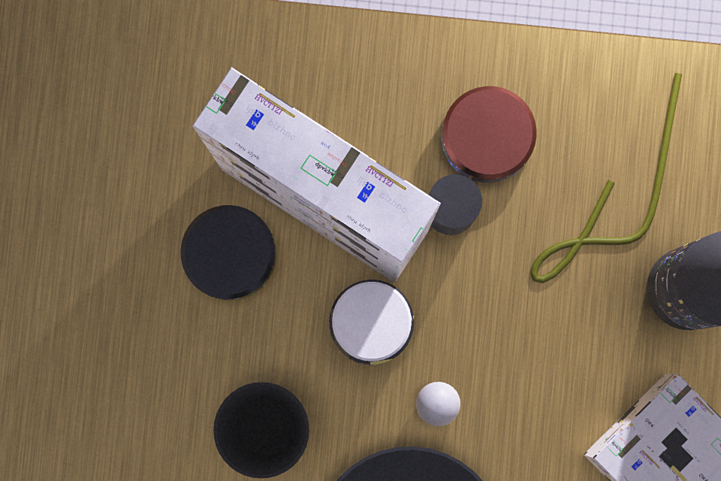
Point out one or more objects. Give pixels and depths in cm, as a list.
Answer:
- jar [371,322]: 144.1 cm
- can [228,252]: 153.7 cm

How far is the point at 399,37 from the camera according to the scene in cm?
158.8

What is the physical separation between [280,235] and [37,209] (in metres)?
0.23

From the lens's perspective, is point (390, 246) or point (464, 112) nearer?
point (390, 246)

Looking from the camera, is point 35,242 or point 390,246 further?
point 35,242

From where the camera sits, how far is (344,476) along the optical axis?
4.953 feet

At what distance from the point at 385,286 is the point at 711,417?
12.23 inches

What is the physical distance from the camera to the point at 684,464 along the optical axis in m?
1.49

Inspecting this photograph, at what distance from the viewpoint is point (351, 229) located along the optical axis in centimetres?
129.4

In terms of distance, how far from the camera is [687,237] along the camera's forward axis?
5.162 ft

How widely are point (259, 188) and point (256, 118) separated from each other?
201 mm

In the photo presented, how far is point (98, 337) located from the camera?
5.139ft

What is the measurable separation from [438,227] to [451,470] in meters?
0.22

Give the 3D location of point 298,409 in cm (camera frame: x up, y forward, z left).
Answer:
(-14.6, 148.4, 5.4)

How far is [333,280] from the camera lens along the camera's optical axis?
1570mm

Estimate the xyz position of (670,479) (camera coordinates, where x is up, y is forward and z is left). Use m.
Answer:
(-0.207, 1.488, -0.269)

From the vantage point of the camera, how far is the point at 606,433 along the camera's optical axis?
1551 millimetres
